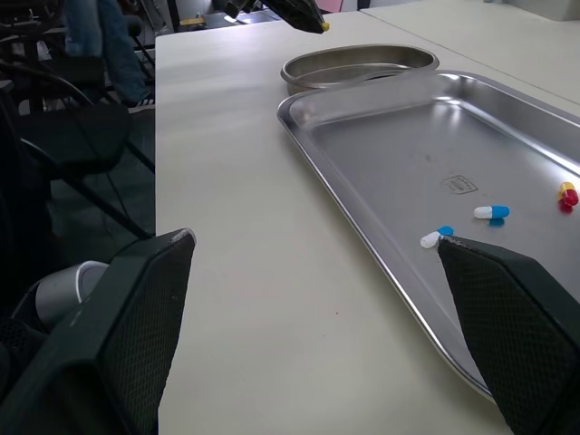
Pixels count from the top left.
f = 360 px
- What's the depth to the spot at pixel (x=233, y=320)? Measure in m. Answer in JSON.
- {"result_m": 0.180}
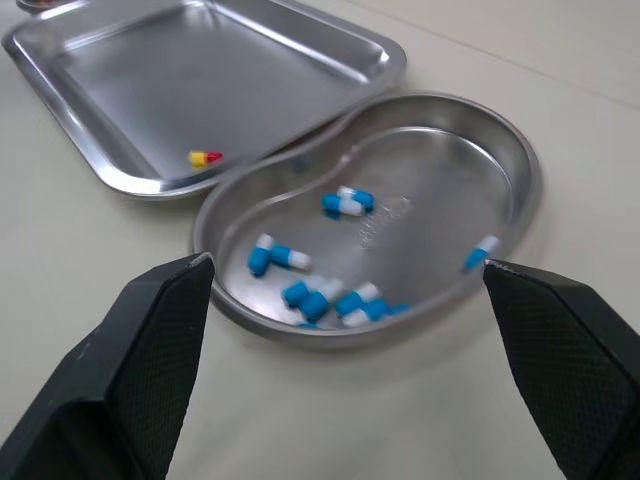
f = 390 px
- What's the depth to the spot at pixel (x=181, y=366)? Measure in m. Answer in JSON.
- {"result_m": 0.076}
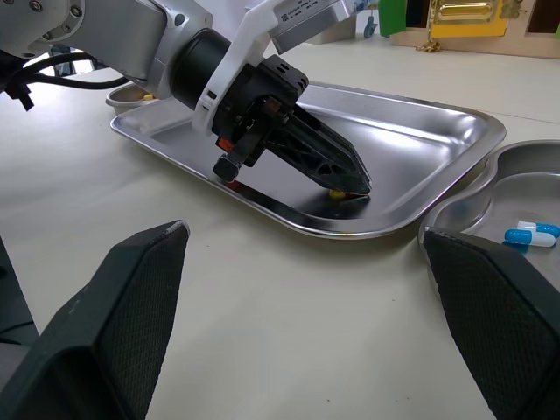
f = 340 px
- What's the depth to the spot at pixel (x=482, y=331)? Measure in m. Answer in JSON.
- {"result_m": 0.074}
